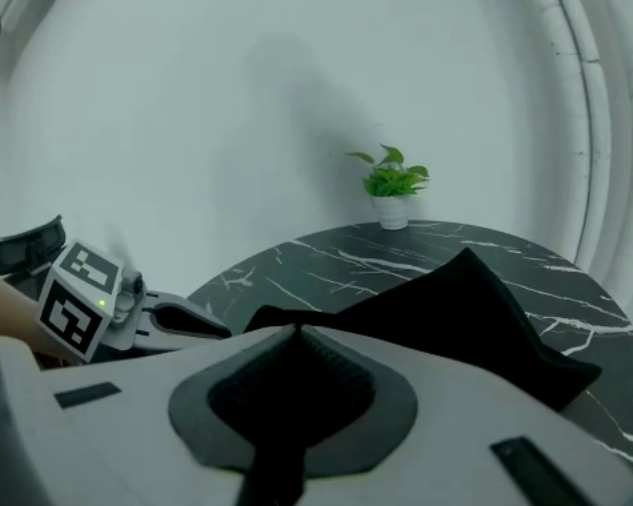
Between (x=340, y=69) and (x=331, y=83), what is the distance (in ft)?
0.16

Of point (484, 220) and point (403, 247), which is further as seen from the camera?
point (484, 220)

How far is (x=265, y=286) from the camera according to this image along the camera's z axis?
1.343 ft

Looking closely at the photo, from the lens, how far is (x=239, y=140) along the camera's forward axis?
1.695 feet

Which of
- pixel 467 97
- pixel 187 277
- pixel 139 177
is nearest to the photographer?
pixel 467 97

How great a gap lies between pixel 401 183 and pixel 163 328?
538 millimetres

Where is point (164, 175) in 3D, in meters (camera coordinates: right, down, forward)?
(-0.527, -0.262, 0.554)

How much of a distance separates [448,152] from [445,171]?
5.8 centimetres

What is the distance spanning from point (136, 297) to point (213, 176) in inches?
20.13

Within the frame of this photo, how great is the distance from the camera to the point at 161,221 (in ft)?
2.08

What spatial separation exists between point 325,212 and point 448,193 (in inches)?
15.87

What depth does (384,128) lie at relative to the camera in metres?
0.50

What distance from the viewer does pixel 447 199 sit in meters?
0.58

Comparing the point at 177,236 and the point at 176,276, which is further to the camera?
the point at 176,276

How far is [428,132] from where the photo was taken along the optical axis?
1.618 ft

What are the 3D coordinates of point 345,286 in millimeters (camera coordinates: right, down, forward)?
(53, 61, 360)

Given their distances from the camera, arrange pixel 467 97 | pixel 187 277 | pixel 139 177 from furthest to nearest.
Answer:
pixel 187 277, pixel 139 177, pixel 467 97

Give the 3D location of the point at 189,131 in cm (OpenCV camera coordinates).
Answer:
(-39.8, -38.0, 49.4)

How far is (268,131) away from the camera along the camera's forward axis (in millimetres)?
508

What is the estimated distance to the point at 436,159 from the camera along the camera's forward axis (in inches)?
20.67

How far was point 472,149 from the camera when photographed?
0.50 metres

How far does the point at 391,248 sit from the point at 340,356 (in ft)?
1.32
